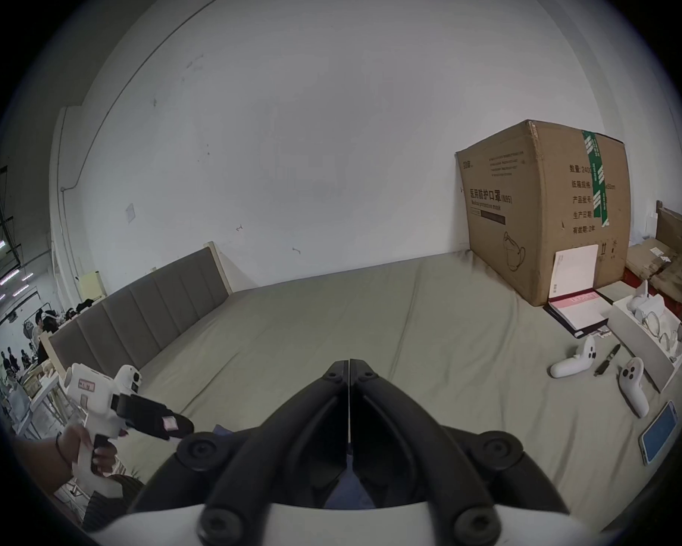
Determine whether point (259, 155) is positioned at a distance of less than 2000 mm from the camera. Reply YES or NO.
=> YES.
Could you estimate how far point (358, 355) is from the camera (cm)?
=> 48.9 cm.
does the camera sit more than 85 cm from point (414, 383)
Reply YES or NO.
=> NO.
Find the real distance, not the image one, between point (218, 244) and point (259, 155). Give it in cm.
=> 64.5 cm.
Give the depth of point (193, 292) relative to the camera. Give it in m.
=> 1.048 m.
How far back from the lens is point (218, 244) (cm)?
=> 127.6 cm.
